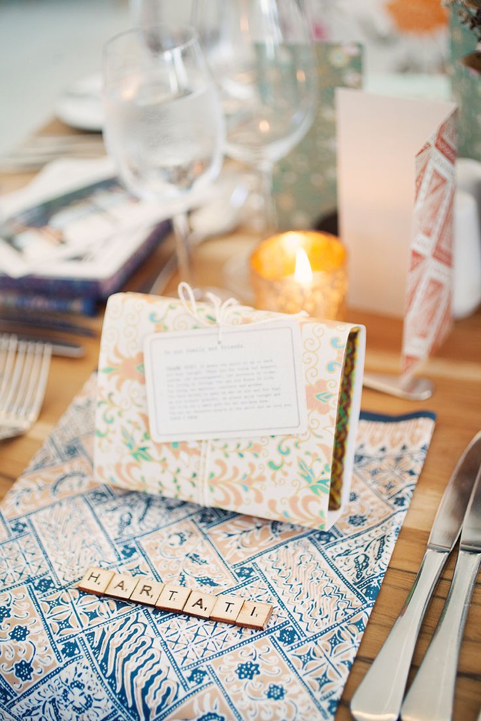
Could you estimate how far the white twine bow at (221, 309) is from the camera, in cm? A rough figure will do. 71 centimeters.
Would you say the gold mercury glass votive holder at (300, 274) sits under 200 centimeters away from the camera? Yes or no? Yes.
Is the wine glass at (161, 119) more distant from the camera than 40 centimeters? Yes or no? Yes.
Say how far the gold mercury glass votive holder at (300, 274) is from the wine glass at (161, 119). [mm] 155 millimeters.
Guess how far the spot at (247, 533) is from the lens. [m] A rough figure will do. 0.73 meters.
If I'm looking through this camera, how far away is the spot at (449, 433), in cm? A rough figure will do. 79 centimeters.
